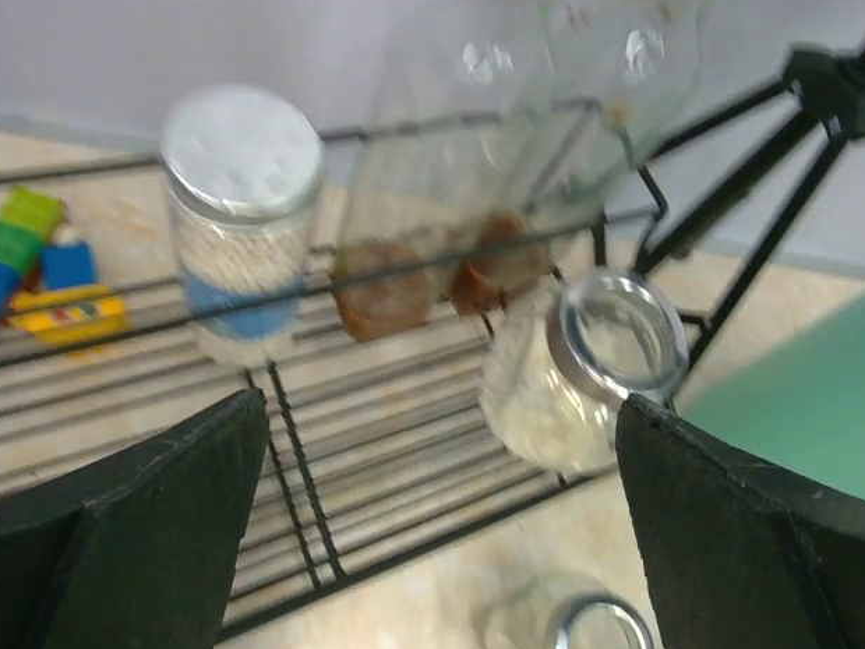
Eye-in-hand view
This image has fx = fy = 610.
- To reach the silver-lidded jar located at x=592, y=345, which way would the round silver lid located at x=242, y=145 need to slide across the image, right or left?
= right
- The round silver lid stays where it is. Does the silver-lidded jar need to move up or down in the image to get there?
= up
